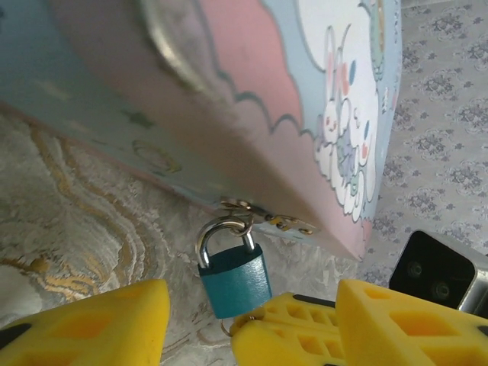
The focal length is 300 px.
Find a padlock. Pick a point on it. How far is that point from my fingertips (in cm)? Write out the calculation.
Where the fingertips would meet: at (248, 293), depth ≈ 9.3 cm
Padlock: at (232, 274), depth ≈ 10.3 cm
Ahead = object depth − fingertip depth = 10.3 − 9.3 = 1.0 cm
Right of the fingertips ≈ -0.5 cm
Down from the fingertips ≈ -0.3 cm
Distance = √(ahead² + right² + down²) = √(1.0² + (-0.5)² + (-0.3)²) = 1.2 cm
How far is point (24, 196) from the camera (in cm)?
8.7
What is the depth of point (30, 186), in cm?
8.8
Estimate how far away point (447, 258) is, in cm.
12.4
